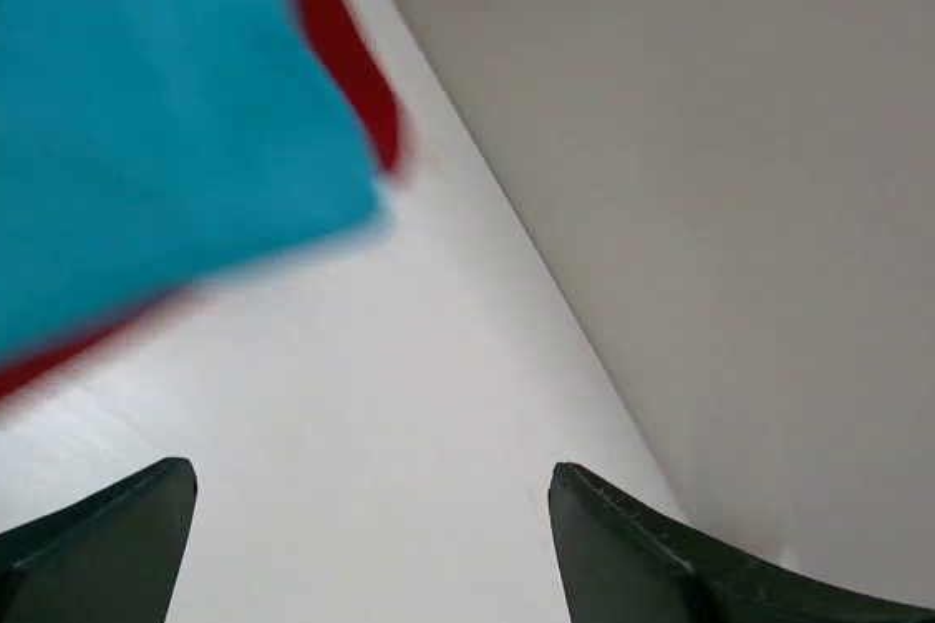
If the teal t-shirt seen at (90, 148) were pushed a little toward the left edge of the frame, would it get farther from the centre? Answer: yes
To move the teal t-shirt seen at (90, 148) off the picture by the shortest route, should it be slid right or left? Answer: left
